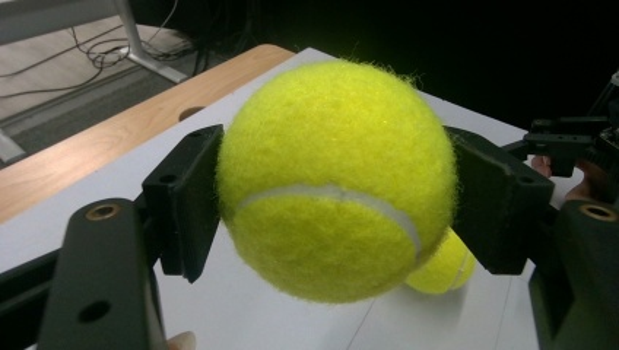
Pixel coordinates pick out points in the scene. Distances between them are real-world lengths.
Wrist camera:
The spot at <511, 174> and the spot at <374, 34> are 116.4 cm apart.
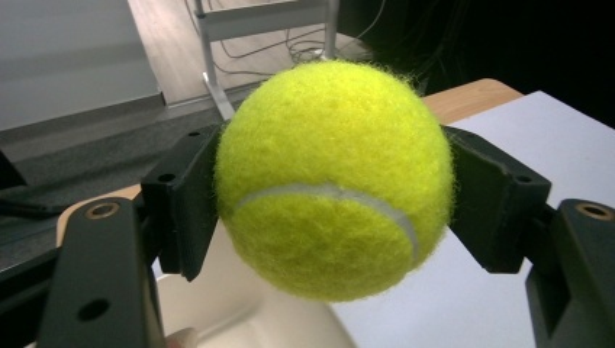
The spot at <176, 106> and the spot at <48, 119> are 56.6 cm apart.
